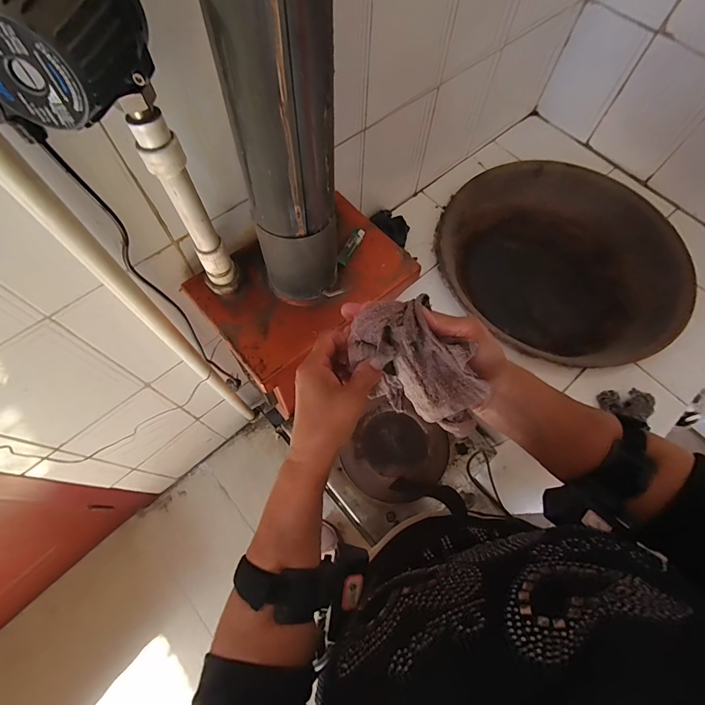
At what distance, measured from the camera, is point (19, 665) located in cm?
112.1

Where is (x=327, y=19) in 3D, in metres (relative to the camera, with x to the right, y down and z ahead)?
(-0.020, -0.266, 0.303)

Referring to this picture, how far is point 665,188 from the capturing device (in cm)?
102.2

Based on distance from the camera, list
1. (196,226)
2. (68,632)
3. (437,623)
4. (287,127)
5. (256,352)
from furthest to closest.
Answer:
(68,632)
(256,352)
(196,226)
(287,127)
(437,623)

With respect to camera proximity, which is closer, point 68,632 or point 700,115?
point 700,115

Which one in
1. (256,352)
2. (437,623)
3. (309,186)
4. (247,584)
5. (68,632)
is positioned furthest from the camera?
(68,632)

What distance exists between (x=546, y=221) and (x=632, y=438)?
0.92 m

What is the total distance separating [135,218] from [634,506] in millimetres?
643

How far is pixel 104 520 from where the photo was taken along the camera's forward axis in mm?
1130

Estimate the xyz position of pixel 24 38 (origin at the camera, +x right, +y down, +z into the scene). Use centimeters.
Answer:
(-20.0, -19.2, 23.2)

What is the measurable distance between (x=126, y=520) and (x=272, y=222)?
1.20 metres

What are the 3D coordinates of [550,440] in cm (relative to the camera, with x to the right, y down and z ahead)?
(17.1, 7.6, 32.7)

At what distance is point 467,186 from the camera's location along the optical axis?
1.01 metres

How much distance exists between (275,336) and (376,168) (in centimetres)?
52.9

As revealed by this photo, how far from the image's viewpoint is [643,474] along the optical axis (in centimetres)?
31.1

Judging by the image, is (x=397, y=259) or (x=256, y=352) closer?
(x=256, y=352)

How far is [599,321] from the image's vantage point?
96.7 cm

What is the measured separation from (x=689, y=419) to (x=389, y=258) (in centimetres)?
126.7

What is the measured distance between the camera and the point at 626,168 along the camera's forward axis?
1.07 metres

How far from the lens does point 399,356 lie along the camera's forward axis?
328 millimetres

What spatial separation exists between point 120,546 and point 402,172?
1.42m

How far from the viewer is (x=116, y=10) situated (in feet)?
0.89

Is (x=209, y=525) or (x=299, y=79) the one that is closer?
(x=299, y=79)
